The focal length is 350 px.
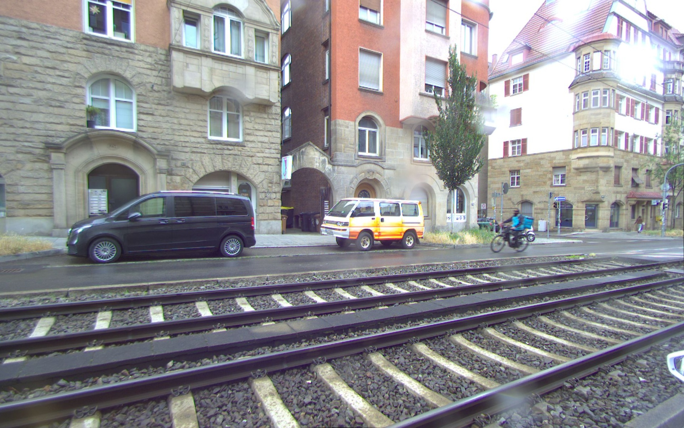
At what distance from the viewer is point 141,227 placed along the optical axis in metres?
9.39

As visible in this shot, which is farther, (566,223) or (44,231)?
(566,223)

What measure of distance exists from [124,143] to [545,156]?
3636cm

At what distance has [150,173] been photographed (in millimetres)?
13629

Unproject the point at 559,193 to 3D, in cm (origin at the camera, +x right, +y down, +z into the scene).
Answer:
(1856, -195, 3026)

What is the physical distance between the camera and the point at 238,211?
10827 millimetres

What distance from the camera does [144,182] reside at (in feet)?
44.4

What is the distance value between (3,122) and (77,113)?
79.1 inches

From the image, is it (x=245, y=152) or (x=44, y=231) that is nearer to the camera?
(x=44, y=231)

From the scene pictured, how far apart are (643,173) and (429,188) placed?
103 feet

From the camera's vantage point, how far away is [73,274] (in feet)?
23.3

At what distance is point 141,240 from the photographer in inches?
371

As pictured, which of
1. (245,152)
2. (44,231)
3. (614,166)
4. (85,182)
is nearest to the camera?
(44,231)

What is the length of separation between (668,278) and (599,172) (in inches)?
1106

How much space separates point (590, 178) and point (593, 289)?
3039 cm

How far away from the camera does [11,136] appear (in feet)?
37.8

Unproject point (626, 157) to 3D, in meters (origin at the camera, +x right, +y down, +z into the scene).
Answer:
(28.00, -5.58, 34.78)

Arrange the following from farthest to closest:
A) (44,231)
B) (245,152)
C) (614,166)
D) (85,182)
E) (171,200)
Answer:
(614,166) > (245,152) > (85,182) > (44,231) > (171,200)

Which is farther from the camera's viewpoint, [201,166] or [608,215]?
[608,215]

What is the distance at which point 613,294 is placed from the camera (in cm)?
726

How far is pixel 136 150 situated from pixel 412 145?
54.5 feet

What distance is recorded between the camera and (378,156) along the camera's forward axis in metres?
19.3

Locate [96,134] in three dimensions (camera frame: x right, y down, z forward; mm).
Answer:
(-8930, -2832, 12631)
